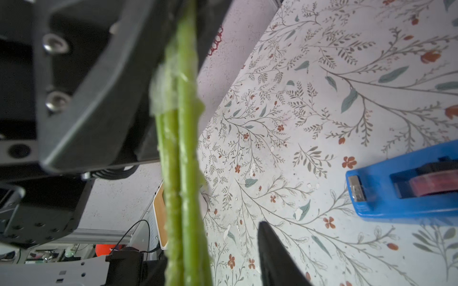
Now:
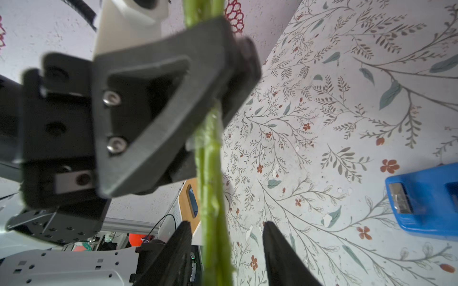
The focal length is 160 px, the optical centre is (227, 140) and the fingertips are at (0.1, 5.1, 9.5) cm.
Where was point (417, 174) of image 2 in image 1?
[369, 168]
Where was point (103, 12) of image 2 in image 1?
out of view
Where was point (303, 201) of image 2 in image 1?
[277, 198]
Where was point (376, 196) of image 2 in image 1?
[338, 189]
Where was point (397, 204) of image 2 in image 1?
[354, 194]
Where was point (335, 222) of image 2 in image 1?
[305, 215]
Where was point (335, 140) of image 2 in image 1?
[305, 140]
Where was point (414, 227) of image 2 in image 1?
[367, 213]
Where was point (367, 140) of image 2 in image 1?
[331, 139]
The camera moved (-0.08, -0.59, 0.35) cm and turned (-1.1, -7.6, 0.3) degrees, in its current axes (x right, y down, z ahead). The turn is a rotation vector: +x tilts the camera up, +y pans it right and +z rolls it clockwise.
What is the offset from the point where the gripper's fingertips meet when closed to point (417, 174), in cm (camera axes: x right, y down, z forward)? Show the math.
In image 1: (369, 168)
Lens distortion: small
Without the rotation = (369, 168) rotated by (1.1, 7.6, -0.3) degrees = (412, 168)
Disparity in y = 168 − 174 = -6 px, too small to triangulate
Estimated depth ≈ 15.5 cm
Right of the camera = (x − centre x) × depth / focal length = (417 − 227) × 15.5 / 160 = 18.4 cm
Down from the camera = (y − centre y) × depth / focal length = (174 − 140) × 15.5 / 160 = 3.3 cm
Offset = (right, down, depth) − fingertips = (18.4, 3.3, 15.5) − (0.1, 5.1, 9.5) = (18.3, -1.8, 6.0) cm
Between the fingers? no
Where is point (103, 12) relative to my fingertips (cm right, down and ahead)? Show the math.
In image 1: out of view, so can't triangulate
Estimated depth ≈ 9.5 cm
Right of the camera ≈ -7.4 cm
Down from the camera ≈ -7.1 cm
Offset = (right, down, depth) − fingertips = (-7.4, -7.1, 9.5) − (0.1, 5.1, 9.5) = (-7.5, -12.2, 0.0) cm
Between the fingers? no
